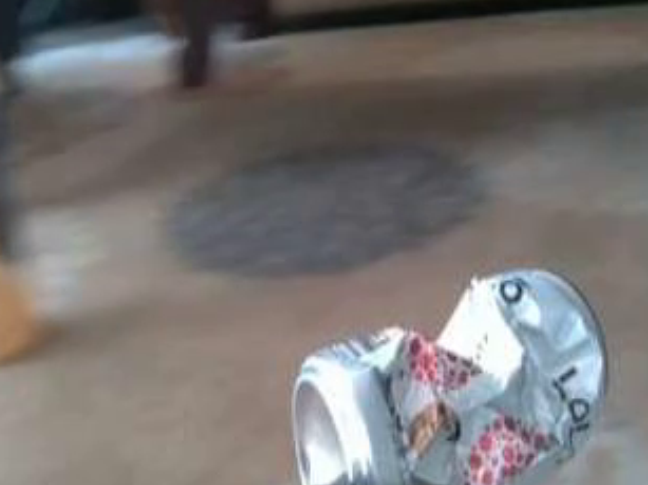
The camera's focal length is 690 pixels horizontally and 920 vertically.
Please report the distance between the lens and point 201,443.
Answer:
The estimated depth of point 201,443 from the camera is 0.423 m.
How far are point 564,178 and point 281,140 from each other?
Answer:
The distance of point 564,178 from point 281,140 is about 0.410 m.
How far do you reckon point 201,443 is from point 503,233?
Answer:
A straight line from point 201,443 to point 503,233 would be 0.328 m long.
